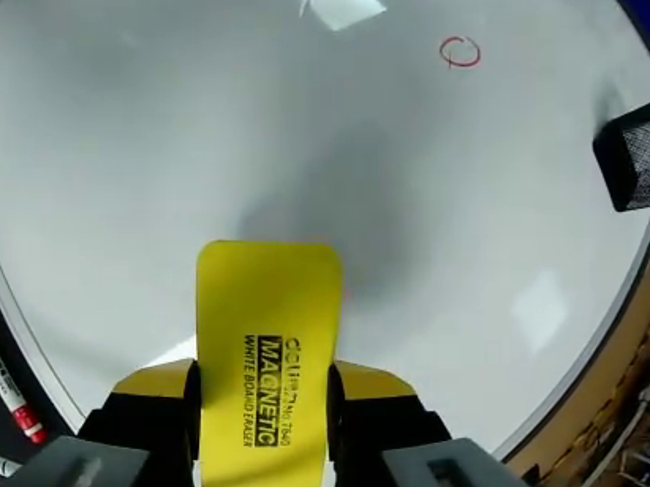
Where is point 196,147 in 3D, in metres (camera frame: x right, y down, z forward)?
(-0.068, -0.051, 0.164)

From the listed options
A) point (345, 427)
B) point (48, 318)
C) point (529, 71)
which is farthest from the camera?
point (529, 71)

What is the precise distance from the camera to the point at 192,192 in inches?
6.42

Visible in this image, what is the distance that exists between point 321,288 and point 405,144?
118 millimetres

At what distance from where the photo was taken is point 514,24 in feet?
0.698

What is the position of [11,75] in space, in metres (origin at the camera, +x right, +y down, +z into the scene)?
(-0.225, -0.124, 0.138)

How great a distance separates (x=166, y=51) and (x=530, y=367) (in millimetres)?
327

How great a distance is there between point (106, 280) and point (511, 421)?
0.955ft

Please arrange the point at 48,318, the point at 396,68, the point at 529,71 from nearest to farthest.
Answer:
the point at 48,318
the point at 396,68
the point at 529,71

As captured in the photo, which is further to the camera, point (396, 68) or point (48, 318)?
point (396, 68)

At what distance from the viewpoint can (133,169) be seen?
0.516 feet

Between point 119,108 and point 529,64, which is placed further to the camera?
point 529,64

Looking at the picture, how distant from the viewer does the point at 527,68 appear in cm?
21.1

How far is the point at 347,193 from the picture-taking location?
0.178 m

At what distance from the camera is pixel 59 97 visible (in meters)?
0.148

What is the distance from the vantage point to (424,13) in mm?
195

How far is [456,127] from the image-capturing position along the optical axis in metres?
0.193

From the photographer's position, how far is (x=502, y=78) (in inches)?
8.02

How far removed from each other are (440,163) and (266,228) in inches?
4.32

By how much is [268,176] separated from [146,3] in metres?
0.156

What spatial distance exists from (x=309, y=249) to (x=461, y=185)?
129mm

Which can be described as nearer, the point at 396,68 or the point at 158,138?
the point at 158,138

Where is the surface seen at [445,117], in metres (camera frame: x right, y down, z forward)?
(0.079, -0.077, 0.191)
